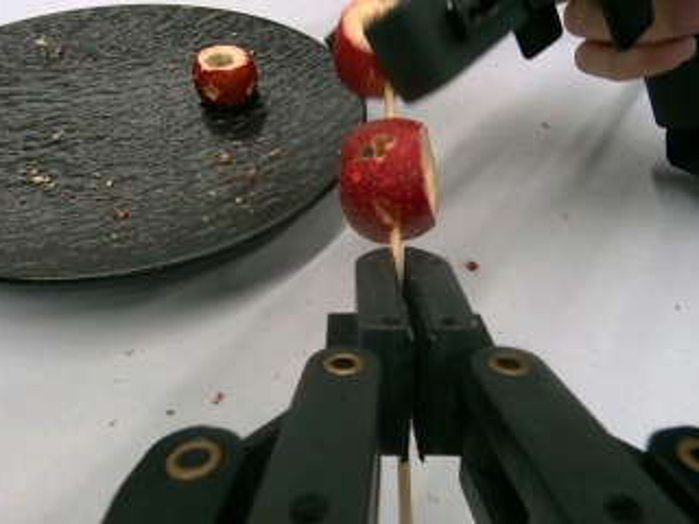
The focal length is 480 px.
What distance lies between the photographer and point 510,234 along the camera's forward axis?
201 millimetres

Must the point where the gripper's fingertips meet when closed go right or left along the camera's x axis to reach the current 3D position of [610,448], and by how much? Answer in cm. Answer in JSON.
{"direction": "right", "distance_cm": 2.0}

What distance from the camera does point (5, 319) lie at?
0.158 m

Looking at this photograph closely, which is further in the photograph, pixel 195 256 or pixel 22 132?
pixel 22 132

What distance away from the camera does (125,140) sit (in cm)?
21.1

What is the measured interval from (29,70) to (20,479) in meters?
0.199

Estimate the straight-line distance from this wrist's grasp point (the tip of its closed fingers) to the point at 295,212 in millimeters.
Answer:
68

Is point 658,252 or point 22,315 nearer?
point 22,315

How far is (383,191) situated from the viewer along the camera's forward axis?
91mm

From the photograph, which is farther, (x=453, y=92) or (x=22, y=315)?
(x=453, y=92)

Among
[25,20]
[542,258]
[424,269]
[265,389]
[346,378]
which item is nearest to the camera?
[346,378]

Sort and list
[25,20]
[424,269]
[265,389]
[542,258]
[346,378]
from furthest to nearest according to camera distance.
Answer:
[25,20] → [542,258] → [265,389] → [424,269] → [346,378]

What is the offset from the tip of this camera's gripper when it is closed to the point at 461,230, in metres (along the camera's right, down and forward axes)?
(0.038, -0.021, 0.088)

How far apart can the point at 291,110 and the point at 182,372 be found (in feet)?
0.443

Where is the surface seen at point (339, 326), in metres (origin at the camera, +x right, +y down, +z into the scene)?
(-0.002, 0.012, 0.088)

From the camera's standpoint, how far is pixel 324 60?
0.809ft

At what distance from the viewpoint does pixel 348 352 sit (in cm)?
7.4

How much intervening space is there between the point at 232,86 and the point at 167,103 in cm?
3.6

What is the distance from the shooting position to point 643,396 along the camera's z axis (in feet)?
0.507

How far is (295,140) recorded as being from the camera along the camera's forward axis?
21.1cm

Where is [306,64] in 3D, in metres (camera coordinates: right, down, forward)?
(-0.022, -0.103, 0.247)

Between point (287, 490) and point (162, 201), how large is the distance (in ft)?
0.518

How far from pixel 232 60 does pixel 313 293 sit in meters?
0.129

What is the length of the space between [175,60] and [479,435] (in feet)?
0.844

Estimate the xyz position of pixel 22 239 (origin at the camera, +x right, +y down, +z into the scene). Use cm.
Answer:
(-11.1, -0.8, 16.0)

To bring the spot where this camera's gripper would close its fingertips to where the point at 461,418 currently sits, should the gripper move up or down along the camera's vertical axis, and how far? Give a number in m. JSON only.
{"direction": "down", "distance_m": 0.017}

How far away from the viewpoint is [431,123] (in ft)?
0.836
